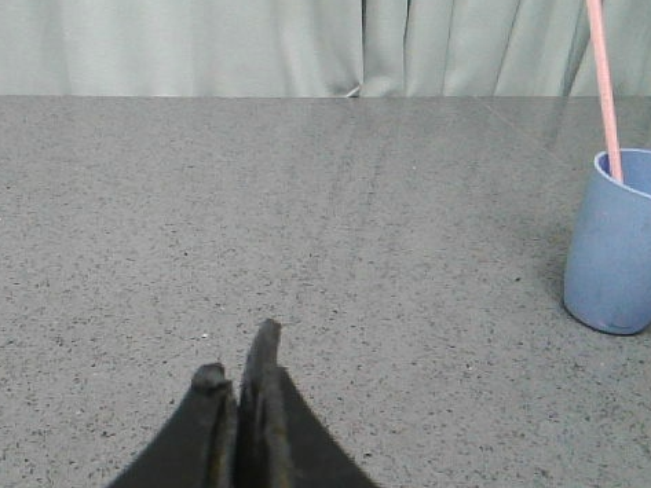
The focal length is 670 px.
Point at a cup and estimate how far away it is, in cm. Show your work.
Pixel: (628, 253)
Endpoints: (626, 149), (626, 333)
Apparent span = 333 − 149 = 184 px
True span ≈ 12.1 cm
Depth = focal length × true span / apparent span = 670 × 12.1 / 184 = 44.1 cm
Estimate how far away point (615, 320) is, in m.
0.444
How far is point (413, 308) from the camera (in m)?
0.464
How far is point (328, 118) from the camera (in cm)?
76.1
